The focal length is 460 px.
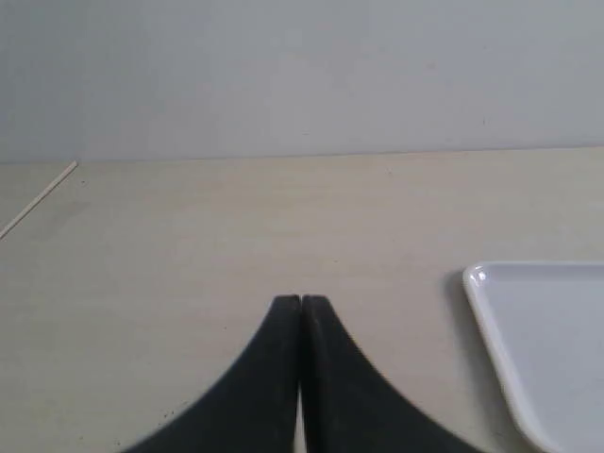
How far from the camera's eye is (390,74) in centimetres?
61.6

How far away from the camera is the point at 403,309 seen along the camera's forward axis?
0.394 meters

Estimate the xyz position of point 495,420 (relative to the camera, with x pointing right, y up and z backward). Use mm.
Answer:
(125, -138, -301)

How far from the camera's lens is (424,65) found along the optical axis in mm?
608

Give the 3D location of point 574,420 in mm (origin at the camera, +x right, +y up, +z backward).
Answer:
(174, -137, -298)

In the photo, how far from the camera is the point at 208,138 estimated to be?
67.7 centimetres

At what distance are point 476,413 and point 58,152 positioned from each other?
2.137 feet

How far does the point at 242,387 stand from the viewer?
0.075 metres

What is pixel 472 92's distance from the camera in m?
0.626

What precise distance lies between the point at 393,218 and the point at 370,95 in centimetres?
19.9

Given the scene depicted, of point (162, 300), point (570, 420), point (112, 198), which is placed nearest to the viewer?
point (570, 420)

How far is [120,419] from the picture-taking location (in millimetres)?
317

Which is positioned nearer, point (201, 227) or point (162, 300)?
point (162, 300)

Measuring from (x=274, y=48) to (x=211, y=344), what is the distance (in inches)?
15.37

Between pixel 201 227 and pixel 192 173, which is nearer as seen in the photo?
pixel 201 227

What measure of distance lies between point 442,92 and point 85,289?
49.2 centimetres

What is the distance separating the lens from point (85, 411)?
12.73 inches

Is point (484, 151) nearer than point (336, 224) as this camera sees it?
No

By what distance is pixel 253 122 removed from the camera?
0.661m

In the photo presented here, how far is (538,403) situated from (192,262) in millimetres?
317

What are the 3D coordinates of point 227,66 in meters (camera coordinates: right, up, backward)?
(-0.096, 0.184, -0.616)

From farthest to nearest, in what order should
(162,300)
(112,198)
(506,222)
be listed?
(112,198)
(506,222)
(162,300)

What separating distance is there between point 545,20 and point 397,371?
0.475 m
